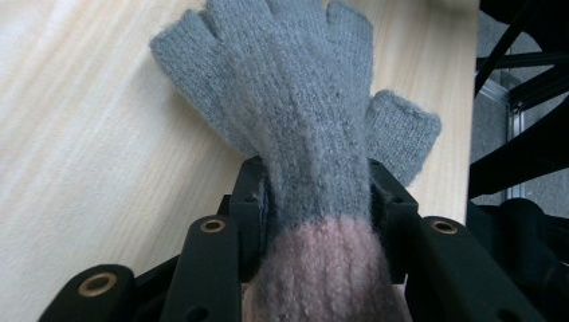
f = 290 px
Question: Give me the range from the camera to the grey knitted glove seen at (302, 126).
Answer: approx. 83 mm

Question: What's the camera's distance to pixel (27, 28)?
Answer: approx. 125 mm

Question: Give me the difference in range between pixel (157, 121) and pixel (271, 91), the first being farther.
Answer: approx. 40 mm

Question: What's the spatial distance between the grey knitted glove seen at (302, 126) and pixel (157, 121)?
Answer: approx. 77 mm

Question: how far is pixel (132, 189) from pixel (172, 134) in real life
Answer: approx. 29 mm

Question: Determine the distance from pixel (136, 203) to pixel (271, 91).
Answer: approx. 73 mm

